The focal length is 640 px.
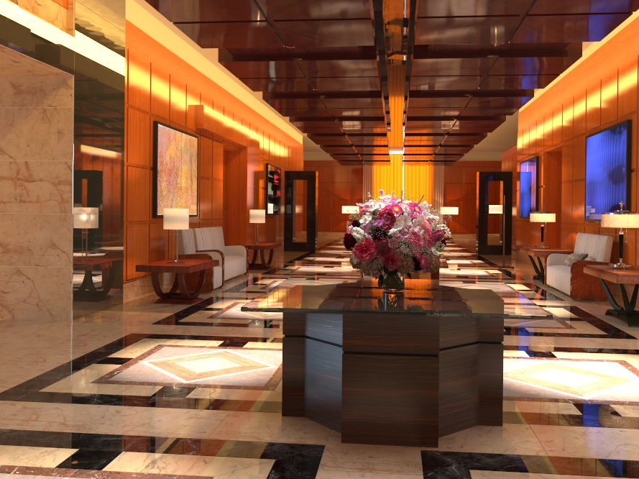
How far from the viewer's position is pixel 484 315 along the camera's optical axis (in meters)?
3.23

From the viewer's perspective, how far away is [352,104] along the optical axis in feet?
39.3

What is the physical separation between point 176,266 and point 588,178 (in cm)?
697

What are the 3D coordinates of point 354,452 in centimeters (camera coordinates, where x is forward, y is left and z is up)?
(335, -18, -111)

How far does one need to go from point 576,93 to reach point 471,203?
19.0 m

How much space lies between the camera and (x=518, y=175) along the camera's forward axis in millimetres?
17075

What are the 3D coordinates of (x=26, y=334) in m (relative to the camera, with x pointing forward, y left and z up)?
(6.39, 2.90, -0.94)

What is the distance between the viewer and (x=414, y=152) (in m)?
21.4

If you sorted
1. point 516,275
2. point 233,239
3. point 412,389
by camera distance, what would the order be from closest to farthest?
point 412,389, point 516,275, point 233,239

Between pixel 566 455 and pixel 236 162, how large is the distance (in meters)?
12.4

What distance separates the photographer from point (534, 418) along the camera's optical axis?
391 centimetres

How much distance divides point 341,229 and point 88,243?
23988 millimetres

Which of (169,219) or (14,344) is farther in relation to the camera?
(169,219)

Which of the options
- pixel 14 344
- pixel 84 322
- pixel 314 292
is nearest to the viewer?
pixel 314 292

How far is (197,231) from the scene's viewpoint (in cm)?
1083

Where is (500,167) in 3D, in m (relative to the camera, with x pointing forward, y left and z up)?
(30.13, -8.63, 3.44)

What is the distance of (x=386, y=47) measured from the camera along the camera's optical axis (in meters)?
11.1

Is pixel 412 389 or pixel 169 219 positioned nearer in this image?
pixel 412 389

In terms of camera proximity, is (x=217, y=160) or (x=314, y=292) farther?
(x=217, y=160)

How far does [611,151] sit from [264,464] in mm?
8217

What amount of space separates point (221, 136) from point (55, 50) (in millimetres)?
6115

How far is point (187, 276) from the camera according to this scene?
960cm

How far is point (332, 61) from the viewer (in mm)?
8532
